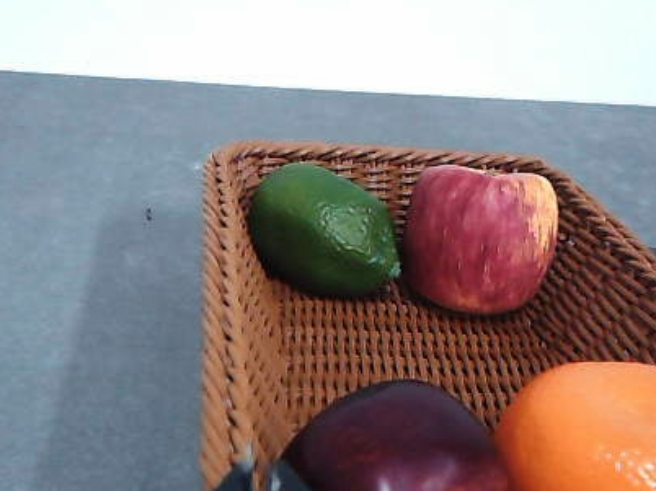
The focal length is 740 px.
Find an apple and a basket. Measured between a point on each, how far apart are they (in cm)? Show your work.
Apple: at (480, 234), depth ≈ 33.2 cm
Basket: at (284, 349), depth ≈ 33.4 cm
Gap in the image plane ≈ 10.2 cm
Depth gap = 33.4 − 33.2 = 0.2 cm
Distance = √(gap in the image plane² + depth gap²) = √(10.2² + 0.2²) = 10.2 cm
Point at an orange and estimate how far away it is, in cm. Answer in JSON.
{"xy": [635, 472], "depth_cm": 20.8}
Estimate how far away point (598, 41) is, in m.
0.710
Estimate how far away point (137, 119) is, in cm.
60.9
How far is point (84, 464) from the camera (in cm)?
28.5
